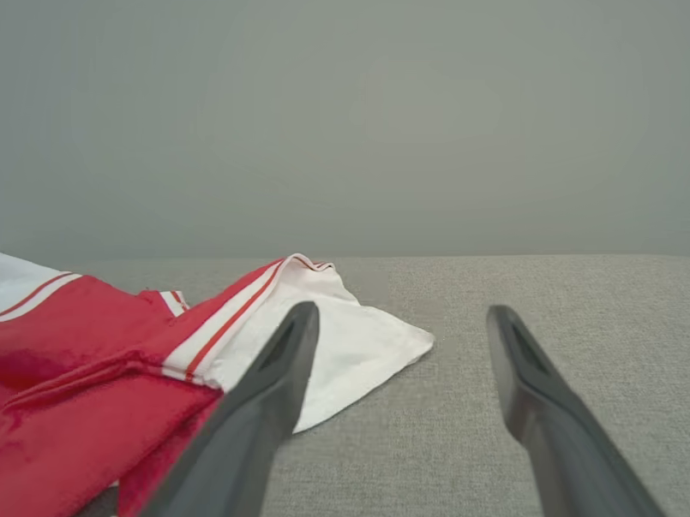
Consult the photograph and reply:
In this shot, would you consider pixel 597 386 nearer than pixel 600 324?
Yes

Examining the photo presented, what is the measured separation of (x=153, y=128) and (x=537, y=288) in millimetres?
546

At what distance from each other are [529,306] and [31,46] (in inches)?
26.91

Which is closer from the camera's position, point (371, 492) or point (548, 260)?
point (371, 492)

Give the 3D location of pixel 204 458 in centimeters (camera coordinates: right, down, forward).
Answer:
(-2.2, 3.2, 6.7)

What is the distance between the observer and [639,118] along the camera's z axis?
50.3 centimetres

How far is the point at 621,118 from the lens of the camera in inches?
19.97

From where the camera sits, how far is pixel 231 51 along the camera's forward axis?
1.782 feet

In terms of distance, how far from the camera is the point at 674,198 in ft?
1.795

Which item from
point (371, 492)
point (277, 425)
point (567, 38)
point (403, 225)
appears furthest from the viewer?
point (403, 225)

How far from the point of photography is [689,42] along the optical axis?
0.451 metres

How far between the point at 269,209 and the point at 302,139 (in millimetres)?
121

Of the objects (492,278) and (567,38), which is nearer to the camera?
(492,278)

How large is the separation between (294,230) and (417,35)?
32.1 centimetres

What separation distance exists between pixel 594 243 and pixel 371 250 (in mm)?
339

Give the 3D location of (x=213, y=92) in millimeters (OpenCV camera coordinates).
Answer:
(-170, -216, 572)

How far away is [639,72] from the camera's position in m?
0.477

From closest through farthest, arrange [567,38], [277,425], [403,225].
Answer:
[277,425]
[567,38]
[403,225]

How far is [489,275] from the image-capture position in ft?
1.176

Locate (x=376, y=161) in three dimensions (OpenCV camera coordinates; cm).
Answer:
(4.5, -13.4, 58.7)

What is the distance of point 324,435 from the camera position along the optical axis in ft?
0.726

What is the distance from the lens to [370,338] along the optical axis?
10.78 inches

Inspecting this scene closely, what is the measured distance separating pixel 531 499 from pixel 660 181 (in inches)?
21.57
